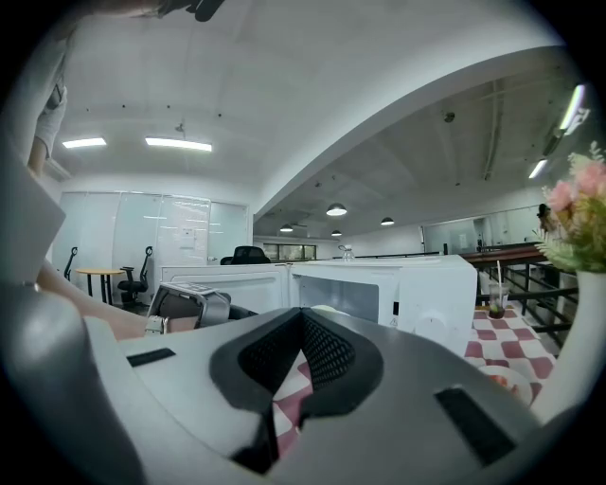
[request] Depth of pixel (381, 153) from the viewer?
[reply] 281.0 cm
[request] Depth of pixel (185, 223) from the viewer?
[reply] 265.2 cm
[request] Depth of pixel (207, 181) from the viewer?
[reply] 294.8 cm
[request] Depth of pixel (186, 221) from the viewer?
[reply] 266.3 cm
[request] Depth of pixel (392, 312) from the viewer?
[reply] 20.0 cm
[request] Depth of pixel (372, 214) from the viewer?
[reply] 561.6 cm
